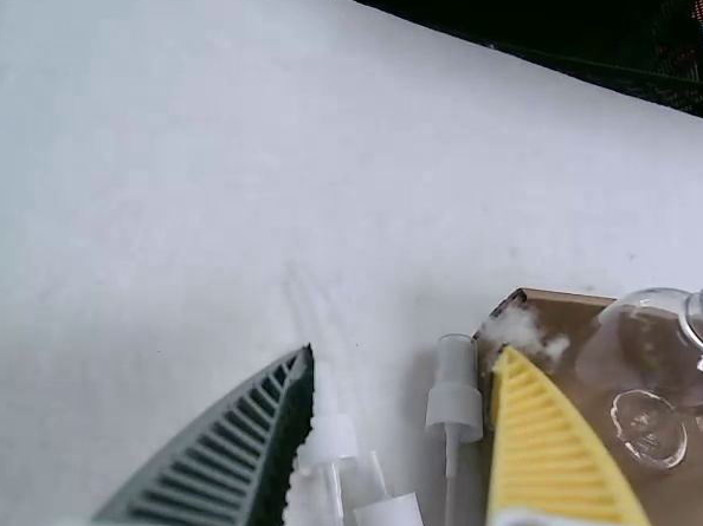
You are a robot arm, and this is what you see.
Straight-line distance, pixel (148, 449) to pixel (295, 27)? Use centimeters. Round it.
The vector from pixel (148, 449) to pixel (295, 27) has a length of 27 cm.

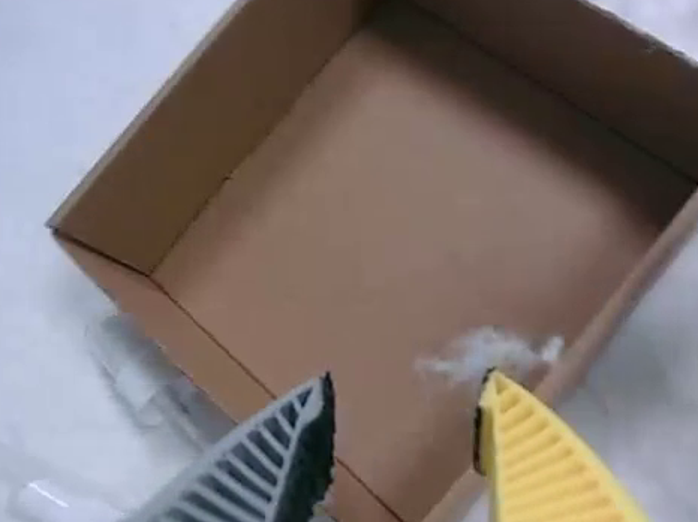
Straight-line distance, pixel (562, 362) to pixel (48, 20)? Use centimeters. Round it.
The vector from pixel (562, 362) to pixel (48, 20) has a length of 28 cm.

